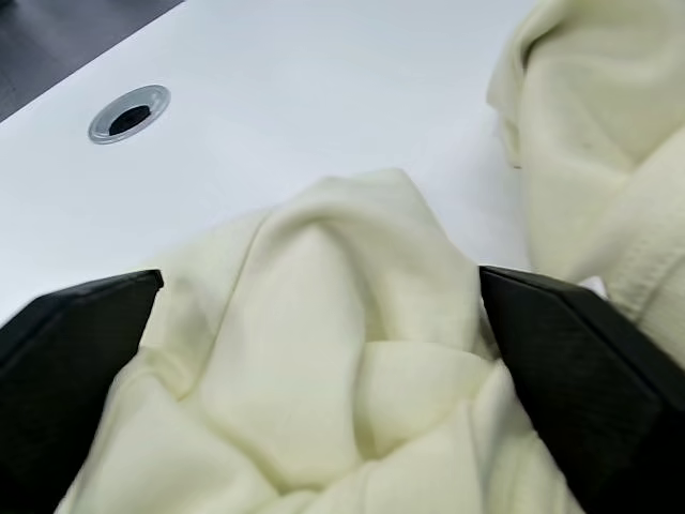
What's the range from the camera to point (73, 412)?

6.4 centimetres

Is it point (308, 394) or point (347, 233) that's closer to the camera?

point (308, 394)

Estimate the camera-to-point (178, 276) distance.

10.7 centimetres

